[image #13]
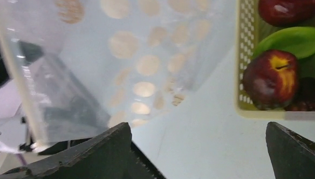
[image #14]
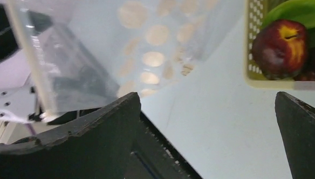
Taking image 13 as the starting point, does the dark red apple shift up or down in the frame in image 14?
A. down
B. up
B
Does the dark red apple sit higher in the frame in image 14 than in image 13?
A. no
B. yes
B
